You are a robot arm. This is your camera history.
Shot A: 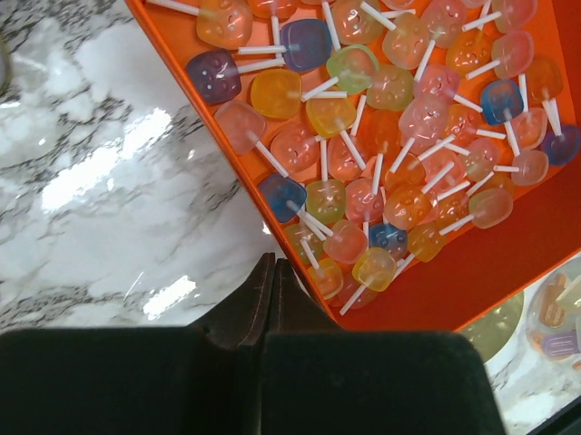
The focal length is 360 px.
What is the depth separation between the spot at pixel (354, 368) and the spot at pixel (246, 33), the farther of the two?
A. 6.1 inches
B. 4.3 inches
B
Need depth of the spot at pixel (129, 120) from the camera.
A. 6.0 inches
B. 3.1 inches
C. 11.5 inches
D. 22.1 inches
A
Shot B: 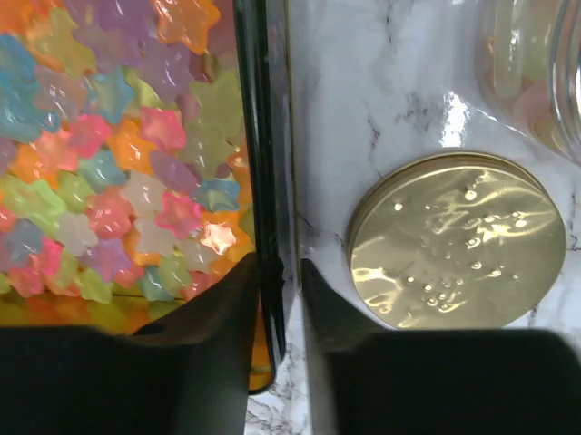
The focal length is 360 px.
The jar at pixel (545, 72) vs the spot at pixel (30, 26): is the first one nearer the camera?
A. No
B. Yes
B
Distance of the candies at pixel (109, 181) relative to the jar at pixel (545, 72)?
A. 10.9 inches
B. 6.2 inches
B
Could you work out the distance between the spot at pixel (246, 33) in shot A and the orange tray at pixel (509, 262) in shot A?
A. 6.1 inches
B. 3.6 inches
A
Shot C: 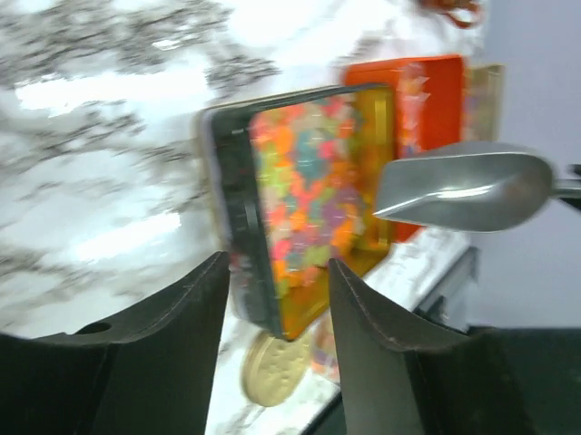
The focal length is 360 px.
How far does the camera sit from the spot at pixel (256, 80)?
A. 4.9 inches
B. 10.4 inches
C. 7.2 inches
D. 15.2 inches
B
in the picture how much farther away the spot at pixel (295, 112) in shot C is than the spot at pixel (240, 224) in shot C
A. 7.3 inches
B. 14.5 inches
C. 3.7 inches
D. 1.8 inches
D
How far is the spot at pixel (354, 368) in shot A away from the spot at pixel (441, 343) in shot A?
0.3 inches.
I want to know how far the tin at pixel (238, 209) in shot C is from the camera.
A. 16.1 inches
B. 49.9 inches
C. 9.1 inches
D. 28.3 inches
C
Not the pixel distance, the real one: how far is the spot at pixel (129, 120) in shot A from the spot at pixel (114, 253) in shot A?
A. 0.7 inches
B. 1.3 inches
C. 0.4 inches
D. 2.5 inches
D
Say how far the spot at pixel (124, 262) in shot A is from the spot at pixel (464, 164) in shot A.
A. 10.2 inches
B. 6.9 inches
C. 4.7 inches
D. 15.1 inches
B
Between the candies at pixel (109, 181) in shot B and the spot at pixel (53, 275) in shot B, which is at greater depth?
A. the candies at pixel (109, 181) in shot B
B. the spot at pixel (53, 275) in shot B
B
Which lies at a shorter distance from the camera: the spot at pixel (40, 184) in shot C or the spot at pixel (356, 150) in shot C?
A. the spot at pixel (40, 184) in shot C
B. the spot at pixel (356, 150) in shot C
A
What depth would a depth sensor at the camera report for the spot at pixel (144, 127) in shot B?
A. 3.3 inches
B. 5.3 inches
B
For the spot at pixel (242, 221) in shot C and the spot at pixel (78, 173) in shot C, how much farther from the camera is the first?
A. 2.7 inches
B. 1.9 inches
B
